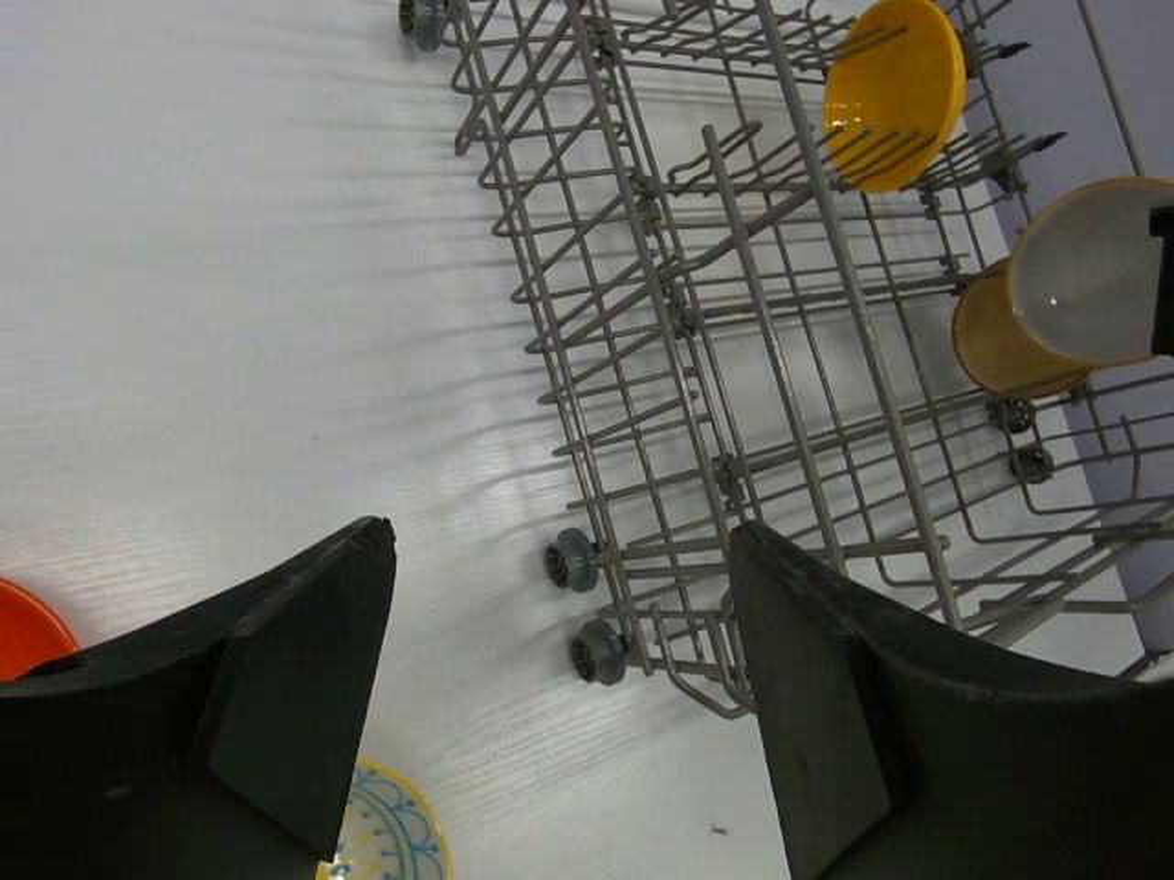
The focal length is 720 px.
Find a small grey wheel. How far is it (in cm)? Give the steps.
Location: (597, 649)
Endpoints: (598, 620), (598, 682)
Apparent size = 682 - 620 = 62 px
Real size ≈ 3.2 cm
Distance from the camera = focal length × real size / apparent size = 720 × 3.2 / 62 = 37.2 cm
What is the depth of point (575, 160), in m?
0.457
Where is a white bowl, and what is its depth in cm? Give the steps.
Location: (1086, 264)
Endpoints: (1074, 357), (1099, 181)
Apparent size = √((1099 - 1074)² + (357 - 181)²) = 178 px
Real size ≈ 9.9 cm
Distance from the camera = focal length × real size / apparent size = 720 × 9.9 / 178 = 40.0 cm
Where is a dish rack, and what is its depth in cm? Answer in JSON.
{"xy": [767, 426], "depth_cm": 50.0}
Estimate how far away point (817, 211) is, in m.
0.557
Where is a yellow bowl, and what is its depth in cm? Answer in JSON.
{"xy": [894, 96], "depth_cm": 49.6}
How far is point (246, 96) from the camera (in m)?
0.376
